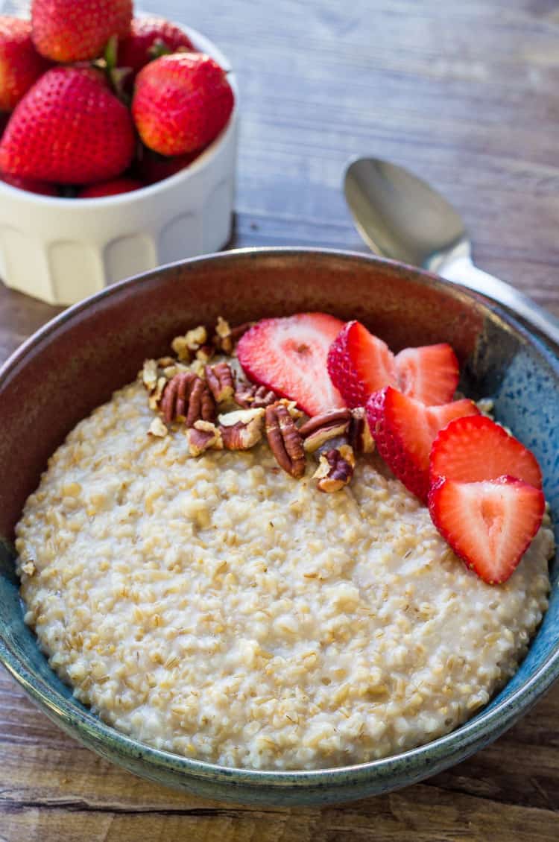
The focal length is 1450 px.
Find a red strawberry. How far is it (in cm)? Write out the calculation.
Location: (487, 522)
Opposite edges: (429, 497), (531, 541)
Span in the image = √((531 - 429)² + (541 - 497)²) = 111 px
Real span ≈ 3.2 cm
Depth = focal length × real span / span in the image = 1450 × 3.2 / 111 = 41.8 cm
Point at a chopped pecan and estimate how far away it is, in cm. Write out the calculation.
Location: (285, 440)
Opposite edges: (273, 403), (298, 477)
Span in the image = √((298 - 273)² + (477 - 403)²) = 78 px
Real span ≈ 2.4 cm
Depth = focal length × real span / span in the image = 1450 × 2.4 / 78 = 44.6 cm
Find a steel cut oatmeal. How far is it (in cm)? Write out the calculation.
Location: (260, 601)
Opposite edges: (20, 538), (513, 668)
Span in the image = √((513 - 20)² + (668 - 538)²) = 510 px
Real span ≈ 14.4 cm
Depth = focal length × real span / span in the image = 1450 × 14.4 / 510 = 40.9 cm
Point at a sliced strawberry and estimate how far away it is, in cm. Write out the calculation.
Location: (481, 453)
Opposite edges: (433, 445), (537, 462)
Span in the image = √((537 - 433)² + (462 - 445)²) = 105 px
Real span ≈ 3.1 cm
Depth = focal length × real span / span in the image = 1450 × 3.1 / 105 = 42.8 cm
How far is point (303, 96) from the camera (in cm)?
63.0
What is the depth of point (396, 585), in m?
0.414
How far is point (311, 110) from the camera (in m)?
0.625
